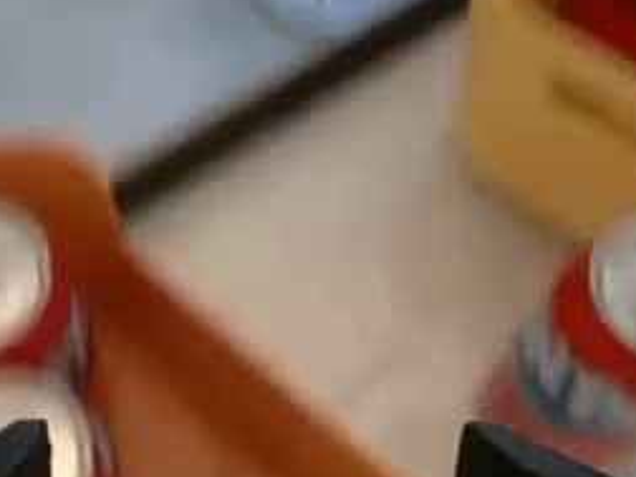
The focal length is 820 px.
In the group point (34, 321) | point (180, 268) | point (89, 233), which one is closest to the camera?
point (34, 321)

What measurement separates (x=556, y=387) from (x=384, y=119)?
214mm

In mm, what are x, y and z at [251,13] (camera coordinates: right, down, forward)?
(-148, -468, 1766)

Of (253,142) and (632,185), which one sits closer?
(632,185)

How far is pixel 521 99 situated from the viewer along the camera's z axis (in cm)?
38.7

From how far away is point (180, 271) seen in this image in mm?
415

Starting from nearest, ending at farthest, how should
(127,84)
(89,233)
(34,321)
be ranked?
(34,321), (89,233), (127,84)

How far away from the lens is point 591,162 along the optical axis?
386 mm

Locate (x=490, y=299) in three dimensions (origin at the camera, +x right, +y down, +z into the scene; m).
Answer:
(0.082, 0.031, 0.423)

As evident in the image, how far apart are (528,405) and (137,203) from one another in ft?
0.721

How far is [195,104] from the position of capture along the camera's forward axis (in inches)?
63.32

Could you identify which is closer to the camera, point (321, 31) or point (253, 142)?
point (253, 142)

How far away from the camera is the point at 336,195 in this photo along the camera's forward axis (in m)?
0.448

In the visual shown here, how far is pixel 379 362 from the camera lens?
40.0cm

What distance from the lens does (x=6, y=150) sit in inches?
11.87

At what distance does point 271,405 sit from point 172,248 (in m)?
0.137

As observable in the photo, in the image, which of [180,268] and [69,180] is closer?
[69,180]

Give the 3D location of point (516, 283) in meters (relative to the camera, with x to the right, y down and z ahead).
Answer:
(0.095, 0.024, 0.429)

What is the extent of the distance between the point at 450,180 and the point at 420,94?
0.195 feet

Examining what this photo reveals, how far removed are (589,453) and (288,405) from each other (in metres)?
0.116

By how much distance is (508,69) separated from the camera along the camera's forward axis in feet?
1.251

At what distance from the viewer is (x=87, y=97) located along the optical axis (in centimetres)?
159.8

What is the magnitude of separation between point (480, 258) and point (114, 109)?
1.275 metres
